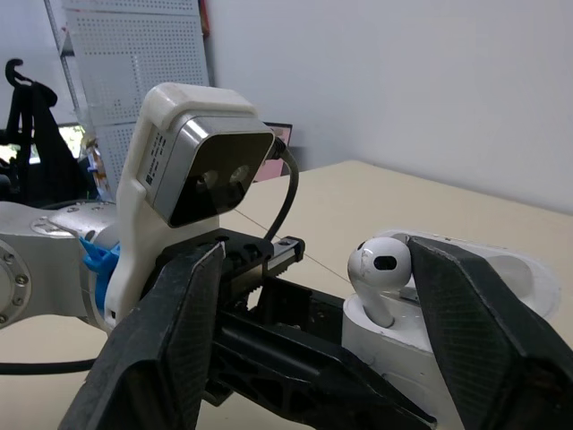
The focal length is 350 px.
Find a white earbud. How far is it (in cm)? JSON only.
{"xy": [380, 263], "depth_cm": 9.9}
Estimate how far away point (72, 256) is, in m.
0.159
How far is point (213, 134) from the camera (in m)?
0.104
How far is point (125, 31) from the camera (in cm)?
107.2
